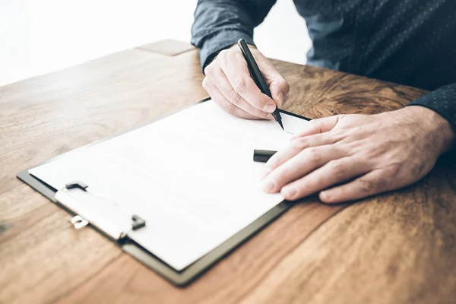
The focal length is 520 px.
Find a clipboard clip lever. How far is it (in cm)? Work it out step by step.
Pixel: (96, 218)
Endpoints: (55, 193), (136, 229)
Size in pixels = sqrt((136 - 55)^2 + (229 - 193)^2) = 89 px
Physical size ≈ 8.0 cm
Distance from the camera = focal length * physical size / size in pixels = 520 * 8.0 / 89 = 46.7 cm
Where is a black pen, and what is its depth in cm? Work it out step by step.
Pixel: (258, 77)
Endpoints: (239, 39), (284, 129)
Size in pixels = sqrt((284 - 239)^2 + (129 - 39)^2) = 101 px
Physical size ≈ 13.2 cm
Distance from the camera = focal length * physical size / size in pixels = 520 * 13.2 / 101 = 68.0 cm
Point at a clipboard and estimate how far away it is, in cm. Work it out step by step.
Pixel: (140, 223)
Endpoints: (17, 175), (247, 239)
Size in pixels = sqrt((247 - 17)^2 + (239 - 175)^2) = 239 px
Physical size ≈ 21.0 cm
Distance from the camera = focal length * physical size / size in pixels = 520 * 21.0 / 239 = 45.7 cm
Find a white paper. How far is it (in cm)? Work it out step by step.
Pixel: (180, 178)
Endpoints: (34, 175), (305, 123)
Size in pixels = sqrt((305 - 34)^2 + (175 - 123)^2) = 276 px
Physical size ≈ 28.2 cm
Distance from the camera = focal length * physical size / size in pixels = 520 * 28.2 / 276 = 53.1 cm
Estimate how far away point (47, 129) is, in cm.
63.9
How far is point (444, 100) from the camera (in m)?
0.590
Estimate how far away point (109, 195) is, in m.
0.497
